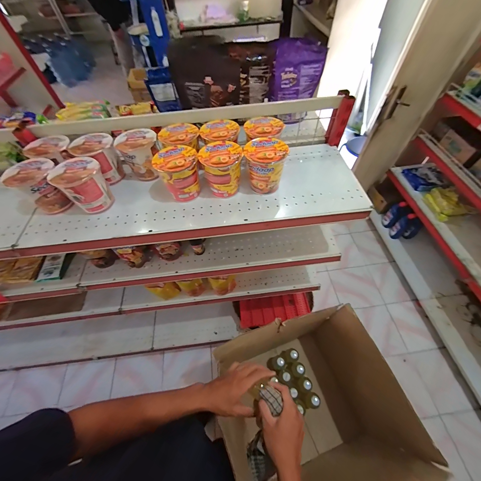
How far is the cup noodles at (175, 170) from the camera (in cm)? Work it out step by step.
Edges: (178, 145), (178, 202)
Real span ≈ 15.0 cm
Span in the image = 202 − 145 = 57 px
Focal length ≈ 220 px
Distance from the camera = focal length × real span / span in the image = 220 × 15.0 / 57 = 57.9 cm
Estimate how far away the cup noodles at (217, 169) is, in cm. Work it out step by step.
Edges: (221, 141), (221, 197)
Real span ≈ 15.2 cm
Span in the image = 197 − 141 = 56 px
Distance from the camera = focal length × real span / span in the image = 220 × 15.2 / 56 = 59.7 cm
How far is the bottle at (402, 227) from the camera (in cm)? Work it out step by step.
Edges: (390, 237), (415, 214)
Real span ≈ 24.4 cm
Span in the image = √((415 − 390)² + (237 − 214)²) = 34 px
Distance from the camera = focal length × real span / span in the image = 220 × 24.4 / 34 = 157.9 cm
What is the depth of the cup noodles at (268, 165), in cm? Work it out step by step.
Edges: (265, 137), (265, 194)
Real span ≈ 15.2 cm
Span in the image = 194 − 137 = 57 px
Distance from the camera = focal length × real span / span in the image = 220 × 15.2 / 57 = 58.7 cm
